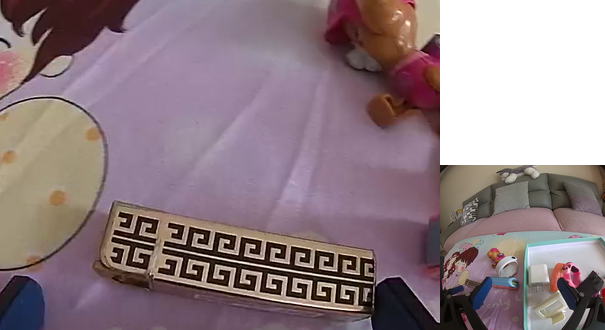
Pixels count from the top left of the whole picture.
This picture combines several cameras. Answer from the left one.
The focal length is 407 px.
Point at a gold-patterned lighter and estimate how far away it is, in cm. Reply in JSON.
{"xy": [240, 259], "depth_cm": 10.9}
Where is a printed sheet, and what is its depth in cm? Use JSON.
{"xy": [207, 122], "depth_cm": 14.0}
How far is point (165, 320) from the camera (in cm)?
11.0
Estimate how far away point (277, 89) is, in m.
0.149
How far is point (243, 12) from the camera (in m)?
0.167
